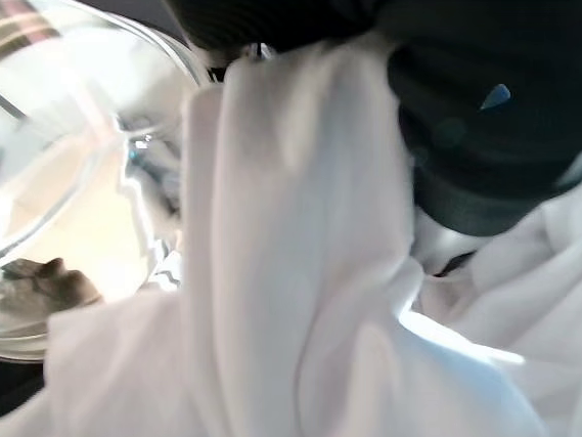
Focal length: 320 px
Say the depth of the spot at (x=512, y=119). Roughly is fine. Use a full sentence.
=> In this image, the depth of the spot at (x=512, y=119) is roughly 7cm.
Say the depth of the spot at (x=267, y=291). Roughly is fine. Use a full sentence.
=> In this image, the depth of the spot at (x=267, y=291) is roughly 10cm.
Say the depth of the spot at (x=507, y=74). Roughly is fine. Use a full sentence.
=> In this image, the depth of the spot at (x=507, y=74) is roughly 6cm.
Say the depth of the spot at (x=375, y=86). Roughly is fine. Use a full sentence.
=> In this image, the depth of the spot at (x=375, y=86) is roughly 8cm.
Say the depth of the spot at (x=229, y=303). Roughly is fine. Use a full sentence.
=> In this image, the depth of the spot at (x=229, y=303) is roughly 10cm.
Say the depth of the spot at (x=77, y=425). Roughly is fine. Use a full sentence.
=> In this image, the depth of the spot at (x=77, y=425) is roughly 11cm.
